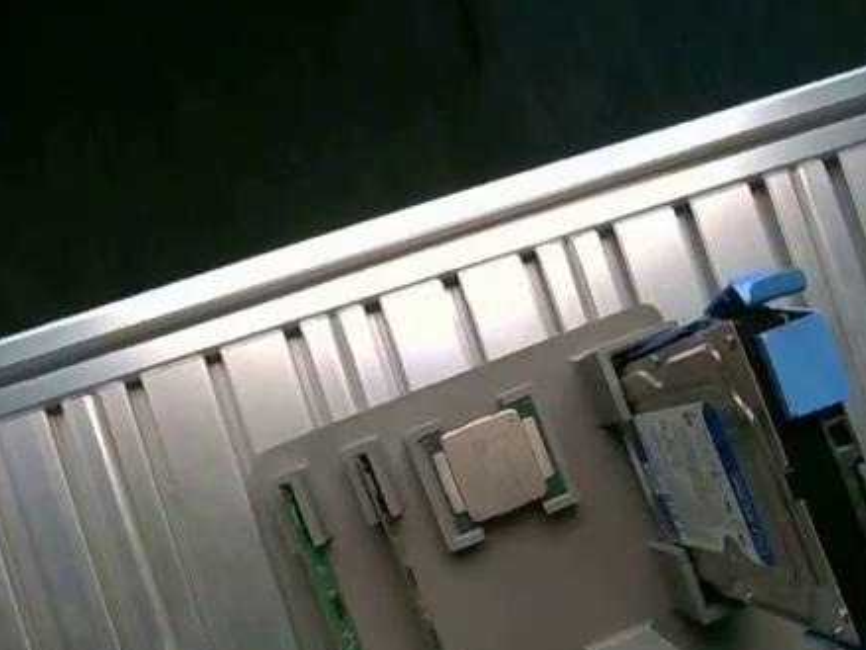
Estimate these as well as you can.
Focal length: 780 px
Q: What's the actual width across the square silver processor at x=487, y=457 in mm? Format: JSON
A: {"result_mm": 45}
